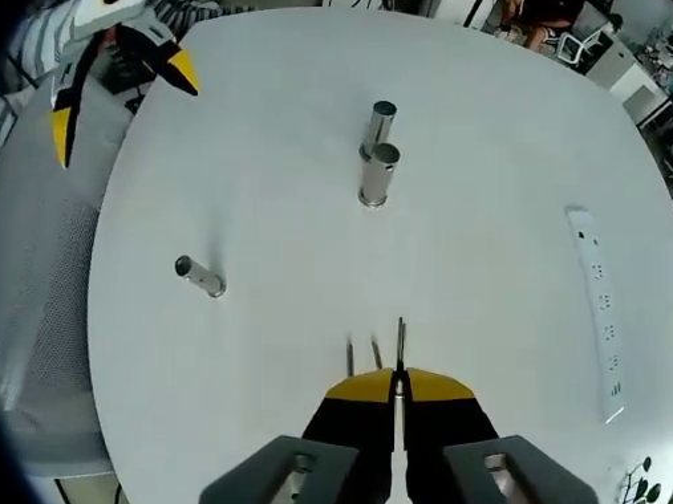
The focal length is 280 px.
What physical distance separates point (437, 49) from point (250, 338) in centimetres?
47.9

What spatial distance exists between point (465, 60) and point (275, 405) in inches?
20.80

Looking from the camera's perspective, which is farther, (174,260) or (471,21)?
(471,21)

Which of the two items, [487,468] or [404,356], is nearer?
[487,468]

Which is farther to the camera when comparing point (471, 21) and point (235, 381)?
point (471, 21)

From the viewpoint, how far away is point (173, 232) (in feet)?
0.77

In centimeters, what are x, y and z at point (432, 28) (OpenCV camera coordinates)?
(15.6, -41.9, 38.1)

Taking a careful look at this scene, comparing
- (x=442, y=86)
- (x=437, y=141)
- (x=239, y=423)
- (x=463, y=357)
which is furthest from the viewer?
(x=442, y=86)

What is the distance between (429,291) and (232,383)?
18.1 cm

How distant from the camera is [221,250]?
0.758 ft

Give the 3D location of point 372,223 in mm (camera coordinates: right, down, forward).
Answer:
(31, -25, 246)

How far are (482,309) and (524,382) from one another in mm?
89

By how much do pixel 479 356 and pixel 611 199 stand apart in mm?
369

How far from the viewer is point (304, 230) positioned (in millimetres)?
240

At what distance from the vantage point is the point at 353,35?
34.7 cm

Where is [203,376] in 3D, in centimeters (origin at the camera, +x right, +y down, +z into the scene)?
(-11.2, 10.0, 19.7)

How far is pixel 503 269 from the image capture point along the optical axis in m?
0.24

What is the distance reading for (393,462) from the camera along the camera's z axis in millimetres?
180

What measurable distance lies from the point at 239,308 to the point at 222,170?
0.13 meters

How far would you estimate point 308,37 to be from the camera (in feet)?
1.11

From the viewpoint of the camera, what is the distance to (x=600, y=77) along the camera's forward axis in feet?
4.84

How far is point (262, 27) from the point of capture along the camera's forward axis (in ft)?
1.15

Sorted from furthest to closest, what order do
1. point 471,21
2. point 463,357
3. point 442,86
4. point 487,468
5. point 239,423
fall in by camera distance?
point 471,21 → point 442,86 → point 463,357 → point 239,423 → point 487,468
